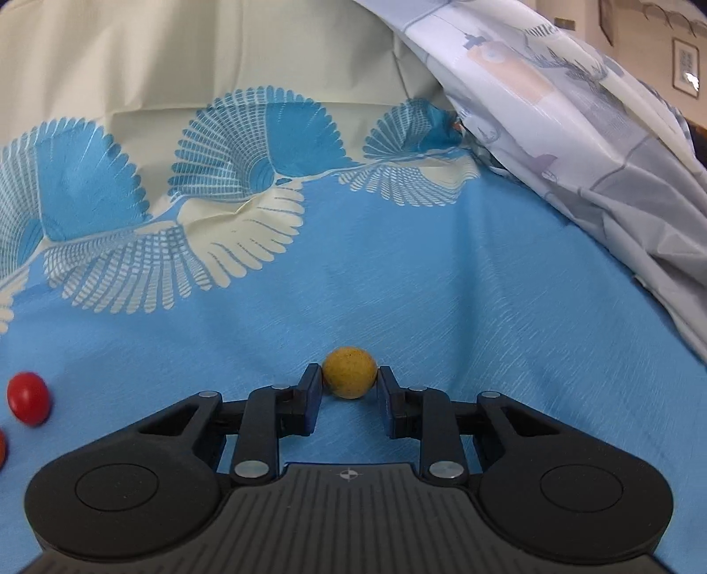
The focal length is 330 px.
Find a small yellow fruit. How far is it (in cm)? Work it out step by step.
Pixel: (349, 372)
Edges: (349, 346), (349, 399)
Size in pixels = 399 − 346 = 53 px
Physical size ≈ 2.1 cm
Depth = focal length × physical size / size in pixels = 330 × 2.1 / 53 = 13.1 cm
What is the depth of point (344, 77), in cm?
39.4
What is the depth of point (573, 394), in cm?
13.1
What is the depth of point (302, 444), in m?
0.125
